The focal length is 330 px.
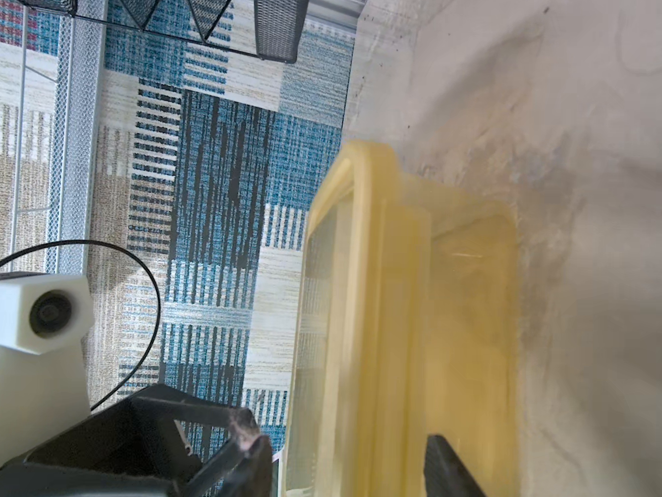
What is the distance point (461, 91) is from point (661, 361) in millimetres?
155

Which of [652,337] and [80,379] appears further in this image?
[80,379]

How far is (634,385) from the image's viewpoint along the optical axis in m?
0.08

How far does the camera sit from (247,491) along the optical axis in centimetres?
7.0

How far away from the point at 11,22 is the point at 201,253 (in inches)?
14.83

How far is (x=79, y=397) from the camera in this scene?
18.8 cm

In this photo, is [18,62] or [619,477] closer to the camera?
[619,477]

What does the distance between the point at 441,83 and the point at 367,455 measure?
0.20 metres

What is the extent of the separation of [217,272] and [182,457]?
41.5cm

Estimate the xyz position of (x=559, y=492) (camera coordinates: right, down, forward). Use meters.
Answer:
(0.072, 0.071, 0.098)

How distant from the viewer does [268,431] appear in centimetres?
64.8

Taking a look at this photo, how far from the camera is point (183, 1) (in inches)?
20.64

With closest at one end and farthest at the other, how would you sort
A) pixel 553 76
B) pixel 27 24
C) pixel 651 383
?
pixel 651 383 → pixel 553 76 → pixel 27 24

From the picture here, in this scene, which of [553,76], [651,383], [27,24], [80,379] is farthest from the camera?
[27,24]

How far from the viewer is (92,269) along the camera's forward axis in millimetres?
552

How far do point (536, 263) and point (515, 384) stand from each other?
0.04 meters

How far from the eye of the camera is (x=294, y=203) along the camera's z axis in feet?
1.95

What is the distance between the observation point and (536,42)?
13.4 centimetres

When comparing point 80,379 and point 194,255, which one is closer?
point 80,379

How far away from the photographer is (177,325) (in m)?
0.59

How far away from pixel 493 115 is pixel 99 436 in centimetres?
24.7

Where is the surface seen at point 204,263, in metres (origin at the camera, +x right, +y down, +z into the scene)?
(-0.214, 0.025, 0.582)

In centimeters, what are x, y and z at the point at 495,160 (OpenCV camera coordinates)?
(7.6, -3.7, 15.0)
